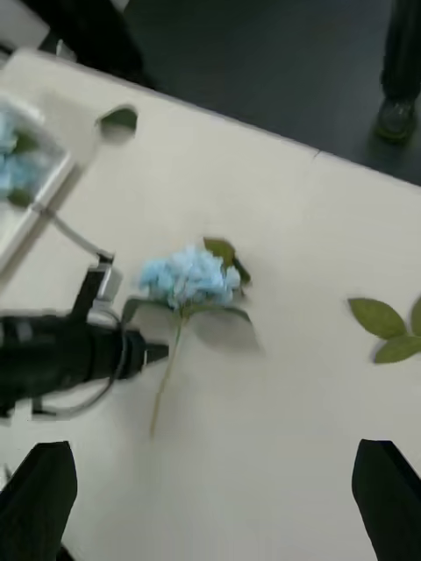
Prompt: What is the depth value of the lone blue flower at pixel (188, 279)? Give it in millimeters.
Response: 468 millimeters

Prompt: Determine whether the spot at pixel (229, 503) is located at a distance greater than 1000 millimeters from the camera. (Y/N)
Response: N

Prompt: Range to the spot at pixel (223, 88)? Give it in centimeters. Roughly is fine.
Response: 154 centimeters

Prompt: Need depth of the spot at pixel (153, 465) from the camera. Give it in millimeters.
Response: 501 millimeters

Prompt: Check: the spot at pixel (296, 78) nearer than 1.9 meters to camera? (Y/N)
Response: Y

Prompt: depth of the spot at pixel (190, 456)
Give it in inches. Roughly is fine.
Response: 19 inches

